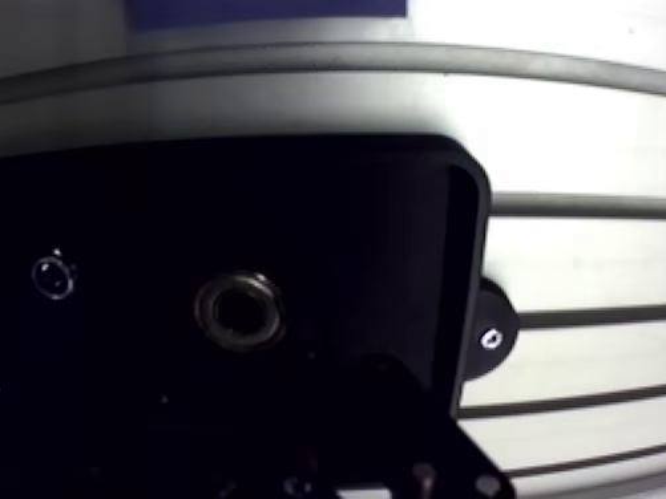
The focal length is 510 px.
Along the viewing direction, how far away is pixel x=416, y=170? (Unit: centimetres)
15.9cm.
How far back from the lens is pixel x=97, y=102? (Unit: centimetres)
15.5cm.
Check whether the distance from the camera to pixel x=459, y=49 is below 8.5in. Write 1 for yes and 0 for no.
1
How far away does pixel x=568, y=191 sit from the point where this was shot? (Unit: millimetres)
170mm.
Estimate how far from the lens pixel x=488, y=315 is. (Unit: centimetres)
18.1cm.
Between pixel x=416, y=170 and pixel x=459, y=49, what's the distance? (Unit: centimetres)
4.3cm.
